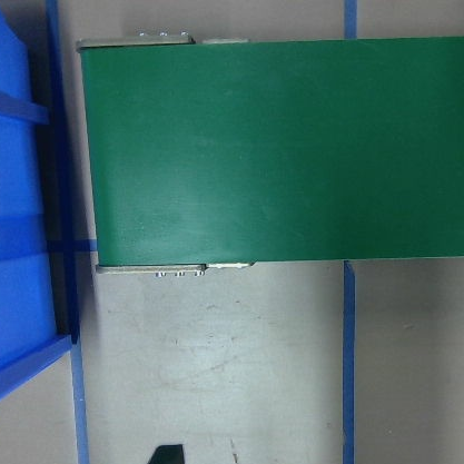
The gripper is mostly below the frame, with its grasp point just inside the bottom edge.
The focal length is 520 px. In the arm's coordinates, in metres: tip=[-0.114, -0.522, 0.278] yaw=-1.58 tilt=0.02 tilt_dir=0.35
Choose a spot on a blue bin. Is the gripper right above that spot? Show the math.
Blue bin: at (3, 339)
Where the gripper would land: (326, 304)
Gap right in the picture ≈ -0.231 m
Gap up in the picture ≈ -0.007 m
Picture right, in the arm's axes = (cos(yaw), sin(yaw)) = (cos(-1.58), sin(-1.58)) = (-0.009, -1.000)
Picture up, in the arm's axes = (-sin(yaw), cos(yaw)) = (1.000, -0.009)
Move = gap right × picture right + gap up × picture up = -0.231 × (-0.009, -1.000) + (-0.007) × (1.000, -0.009) = (-0.005, 0.231) m
Target = tip + move = (-0.114, -0.522) + (-0.005, 0.231) = (-0.119, -0.291) m
Distance to move = √((-0.005)² + 0.231²) = 0.231 m
Lined up (within 0.02 m)? 0.231 ≥ 0.02, so no
